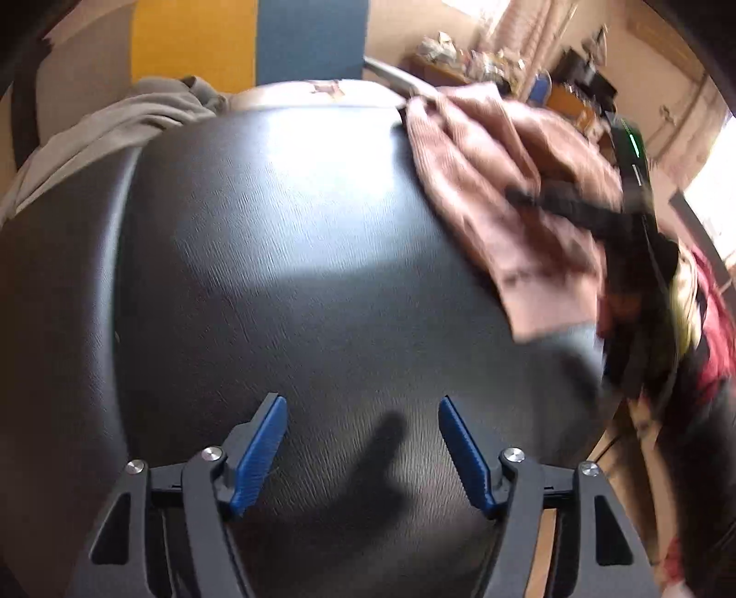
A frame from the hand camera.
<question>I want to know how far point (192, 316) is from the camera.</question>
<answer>19.2 cm</answer>
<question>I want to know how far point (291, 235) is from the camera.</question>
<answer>24.5 cm</answer>
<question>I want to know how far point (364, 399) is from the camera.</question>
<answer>19.9 cm</answer>
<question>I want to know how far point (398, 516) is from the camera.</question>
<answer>17.4 cm</answer>
